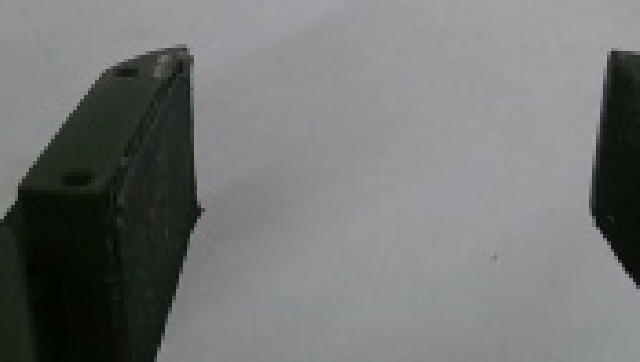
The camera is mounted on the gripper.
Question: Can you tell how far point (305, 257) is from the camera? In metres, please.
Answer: 0.143

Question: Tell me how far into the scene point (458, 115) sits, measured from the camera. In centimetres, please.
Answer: 16.0

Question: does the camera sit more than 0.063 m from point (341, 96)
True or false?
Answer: true

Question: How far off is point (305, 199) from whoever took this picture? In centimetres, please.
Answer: 14.7

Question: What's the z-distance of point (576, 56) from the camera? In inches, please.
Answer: 6.8

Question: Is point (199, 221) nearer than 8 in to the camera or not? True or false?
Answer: true

